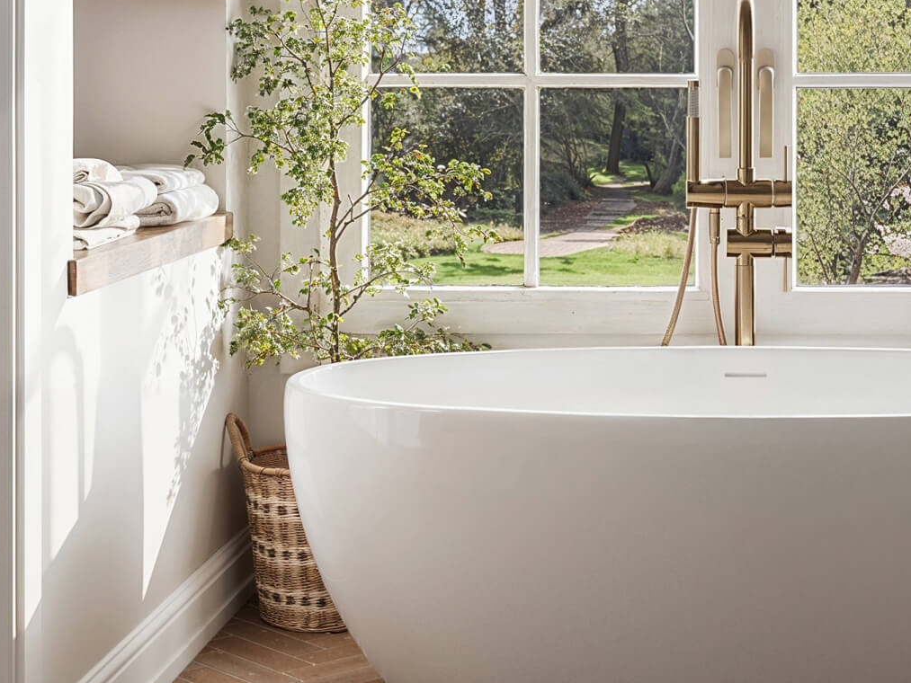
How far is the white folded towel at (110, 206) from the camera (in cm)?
292.0
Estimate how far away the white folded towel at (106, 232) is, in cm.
293.2
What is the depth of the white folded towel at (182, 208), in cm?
329.9
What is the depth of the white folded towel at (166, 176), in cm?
332.0
